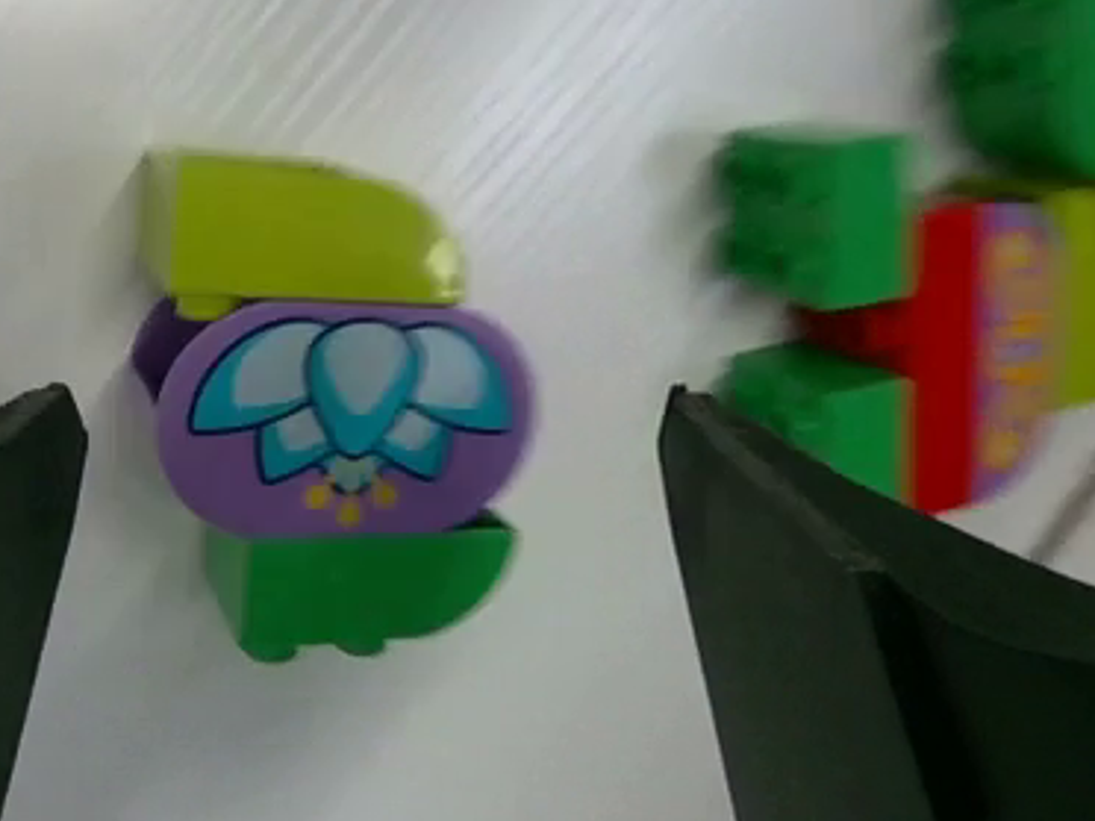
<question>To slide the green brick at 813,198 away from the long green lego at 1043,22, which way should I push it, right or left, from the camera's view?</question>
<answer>left</answer>
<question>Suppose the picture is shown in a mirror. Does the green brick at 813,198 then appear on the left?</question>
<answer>yes</answer>
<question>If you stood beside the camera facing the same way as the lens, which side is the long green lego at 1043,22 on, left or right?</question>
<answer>right</answer>
